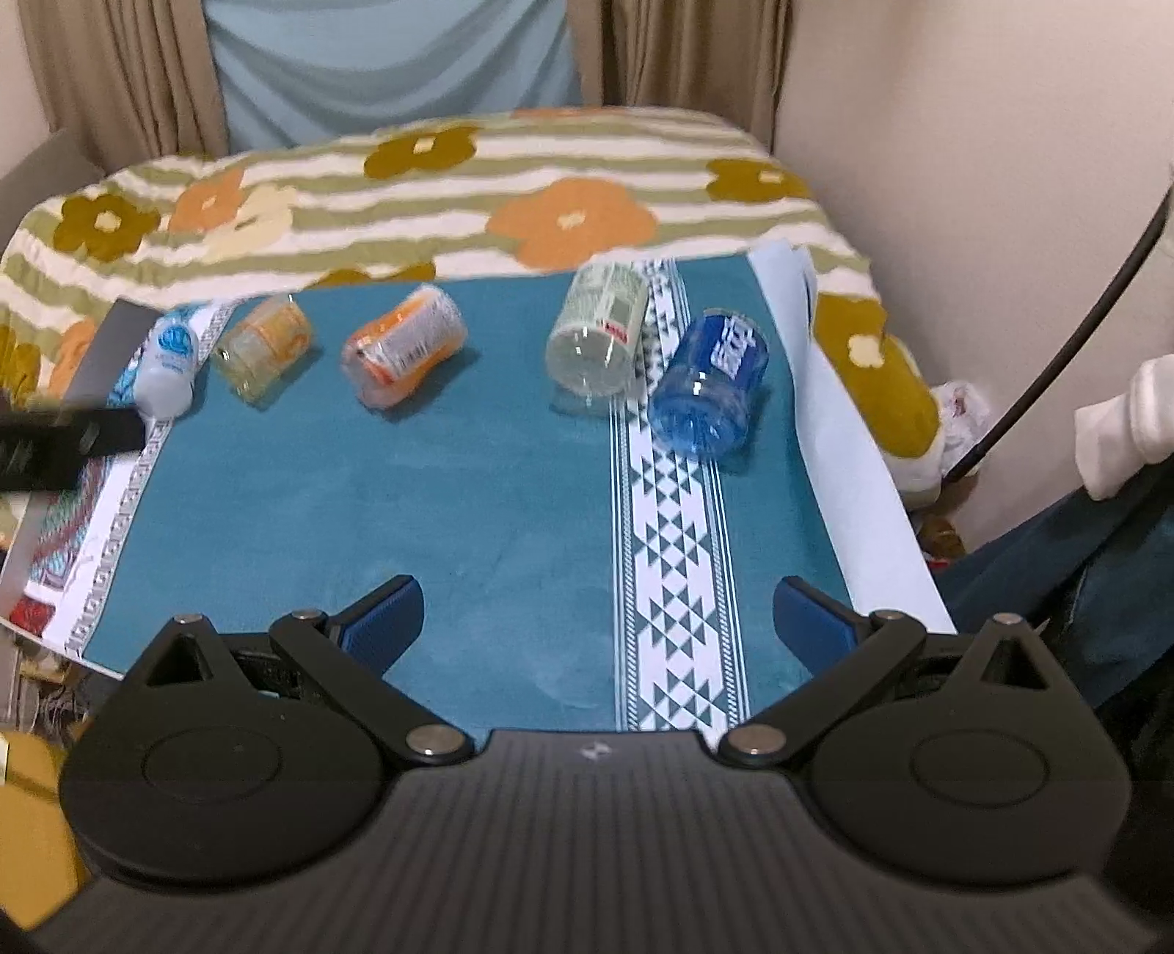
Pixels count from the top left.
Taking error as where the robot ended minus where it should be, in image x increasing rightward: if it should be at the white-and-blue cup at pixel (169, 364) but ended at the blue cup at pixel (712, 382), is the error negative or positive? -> Positive
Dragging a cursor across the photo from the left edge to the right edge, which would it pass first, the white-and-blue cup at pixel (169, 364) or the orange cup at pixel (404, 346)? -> The white-and-blue cup
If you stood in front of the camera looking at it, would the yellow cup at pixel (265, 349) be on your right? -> Yes
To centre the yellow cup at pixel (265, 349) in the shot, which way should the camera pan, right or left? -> Left
